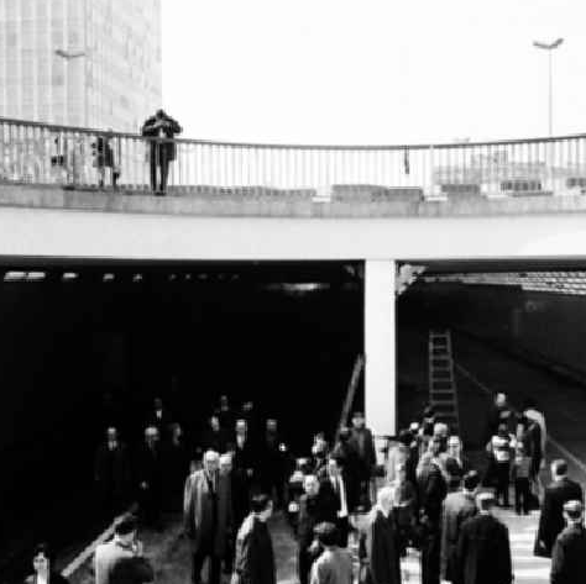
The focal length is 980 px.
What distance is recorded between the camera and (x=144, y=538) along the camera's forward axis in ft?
42.8

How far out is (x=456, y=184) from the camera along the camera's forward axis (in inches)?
662

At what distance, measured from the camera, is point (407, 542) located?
1133 cm

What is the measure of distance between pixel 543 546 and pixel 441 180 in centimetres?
761

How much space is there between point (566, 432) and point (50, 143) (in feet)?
42.8

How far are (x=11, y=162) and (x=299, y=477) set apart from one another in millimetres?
7704

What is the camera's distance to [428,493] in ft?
34.2

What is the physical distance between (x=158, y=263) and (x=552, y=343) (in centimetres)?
2340

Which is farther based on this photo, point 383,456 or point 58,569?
point 383,456

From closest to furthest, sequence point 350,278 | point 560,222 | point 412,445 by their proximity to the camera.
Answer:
point 412,445
point 560,222
point 350,278

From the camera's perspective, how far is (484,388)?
30706mm

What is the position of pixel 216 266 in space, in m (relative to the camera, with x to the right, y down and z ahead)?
(-1.51, -0.51, 19.50)

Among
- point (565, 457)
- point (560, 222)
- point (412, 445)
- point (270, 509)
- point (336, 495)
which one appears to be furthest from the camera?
point (565, 457)

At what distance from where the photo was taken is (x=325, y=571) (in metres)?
7.27

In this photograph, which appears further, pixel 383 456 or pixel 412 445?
pixel 383 456

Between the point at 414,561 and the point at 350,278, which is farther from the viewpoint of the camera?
the point at 350,278

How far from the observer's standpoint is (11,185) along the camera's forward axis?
47.8 feet

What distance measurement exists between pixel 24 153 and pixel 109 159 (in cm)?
150

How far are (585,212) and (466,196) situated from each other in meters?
1.95

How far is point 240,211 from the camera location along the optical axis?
52.5 feet

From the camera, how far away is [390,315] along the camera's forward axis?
1644cm

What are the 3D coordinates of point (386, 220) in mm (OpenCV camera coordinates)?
(1560, -1194, 16364)

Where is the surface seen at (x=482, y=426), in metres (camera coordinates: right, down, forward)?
(4.53, 3.21, 23.14)
